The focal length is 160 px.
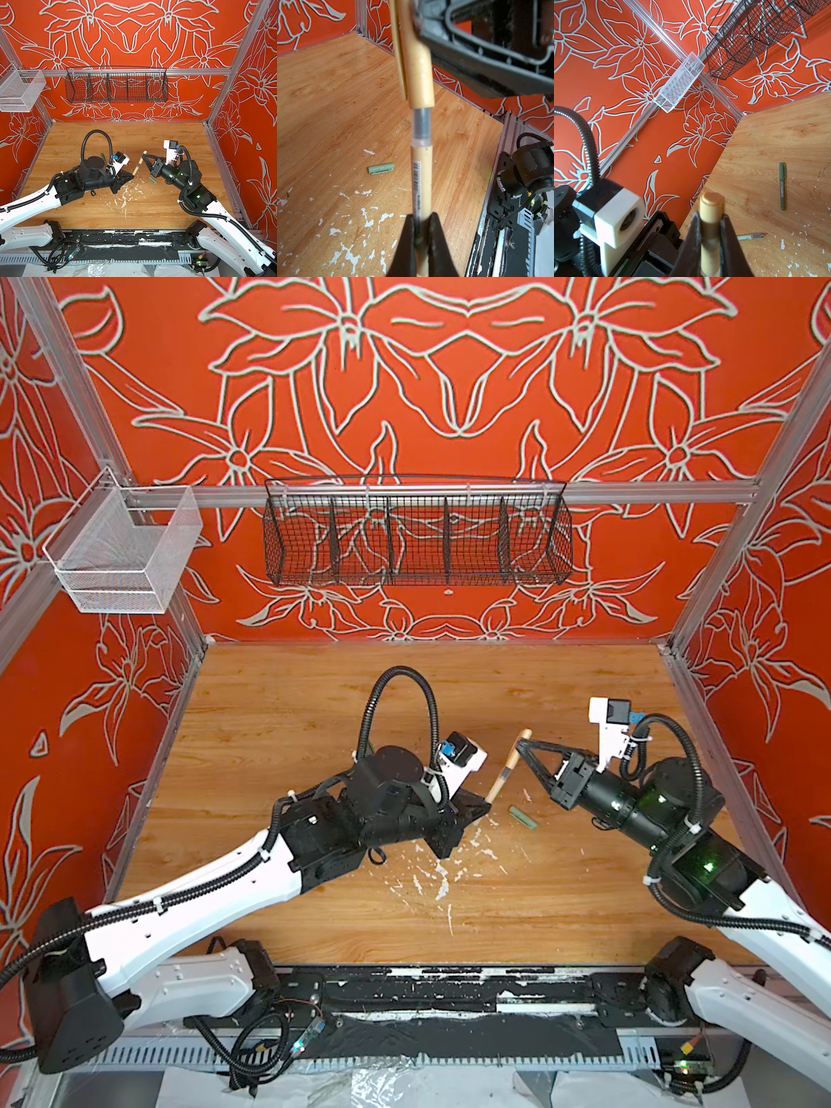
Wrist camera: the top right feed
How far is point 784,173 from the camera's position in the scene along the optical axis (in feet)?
1.430

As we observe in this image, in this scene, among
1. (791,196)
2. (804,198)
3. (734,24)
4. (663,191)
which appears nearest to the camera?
(804,198)

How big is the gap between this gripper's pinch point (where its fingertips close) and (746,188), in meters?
0.496

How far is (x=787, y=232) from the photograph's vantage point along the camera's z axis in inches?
13.52

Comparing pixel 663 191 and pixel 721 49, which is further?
pixel 663 191

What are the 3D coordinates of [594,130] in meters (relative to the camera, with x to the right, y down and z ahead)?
(-0.400, -0.033, 0.697)

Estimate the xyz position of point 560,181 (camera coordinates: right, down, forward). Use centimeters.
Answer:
(-48.6, 15.0, 65.1)

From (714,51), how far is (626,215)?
71.1cm

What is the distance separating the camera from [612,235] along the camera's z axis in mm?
131

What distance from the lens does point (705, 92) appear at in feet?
2.937

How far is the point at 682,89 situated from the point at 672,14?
306mm

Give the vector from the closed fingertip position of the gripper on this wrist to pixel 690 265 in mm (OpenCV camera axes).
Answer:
(-11, -2, -33)

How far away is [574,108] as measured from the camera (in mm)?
679

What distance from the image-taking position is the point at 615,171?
0.711 meters

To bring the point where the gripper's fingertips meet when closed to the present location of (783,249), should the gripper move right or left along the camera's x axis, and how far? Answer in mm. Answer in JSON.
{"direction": "right", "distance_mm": 195}

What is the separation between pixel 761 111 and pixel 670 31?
59.7 cm

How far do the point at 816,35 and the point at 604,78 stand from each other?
2.650ft

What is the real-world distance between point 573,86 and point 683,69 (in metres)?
0.448

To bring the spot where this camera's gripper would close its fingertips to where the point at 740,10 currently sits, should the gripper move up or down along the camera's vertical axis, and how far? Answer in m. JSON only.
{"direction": "up", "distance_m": 0.430}

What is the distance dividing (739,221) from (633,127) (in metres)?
0.561

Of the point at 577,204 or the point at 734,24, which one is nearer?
the point at 577,204

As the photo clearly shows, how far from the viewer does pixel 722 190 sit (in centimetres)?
65.1

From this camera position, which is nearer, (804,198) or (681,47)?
(804,198)

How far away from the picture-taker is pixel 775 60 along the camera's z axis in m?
0.550

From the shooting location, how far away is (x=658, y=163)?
774mm

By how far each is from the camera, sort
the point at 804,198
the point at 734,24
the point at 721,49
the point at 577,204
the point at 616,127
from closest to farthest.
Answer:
the point at 577,204
the point at 804,198
the point at 734,24
the point at 721,49
the point at 616,127

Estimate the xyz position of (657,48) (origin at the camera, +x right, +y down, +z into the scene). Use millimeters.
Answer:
(-174, -435, 813)
